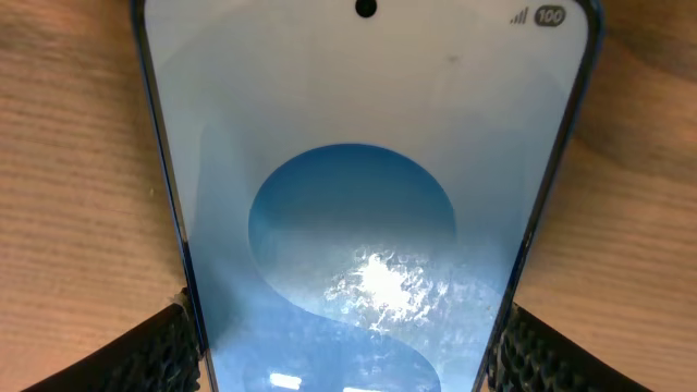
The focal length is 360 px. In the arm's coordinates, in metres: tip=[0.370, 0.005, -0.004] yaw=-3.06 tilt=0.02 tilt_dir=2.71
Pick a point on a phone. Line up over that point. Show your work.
Phone: at (364, 118)
Going straight down, the gripper lands at: (348, 321)
Offset right in the picture ≈ 0.003 m
Offset up in the picture ≈ 0.057 m
Picture right, in the arm's axes = (cos(yaw), sin(yaw)) = (cos(-3.06), sin(-3.06)) = (-0.997, -0.082)
Picture up, in the arm's axes = (-sin(yaw), cos(yaw)) = (0.082, -0.997)
Move = offset right * picture right + offset up * picture up = 0.003 * (-0.997, -0.082) + 0.057 * (0.082, -0.997) = (0.002, -0.057) m
Goal = tip + move = (0.370, 0.005) + (0.002, -0.057) = (0.372, -0.052) m
Length of the move = sqrt(0.002^2 + (-0.057)^2) = 0.057 m
Lined up before the move (within 0.02 m)? 0.057 >= 0.02, so no
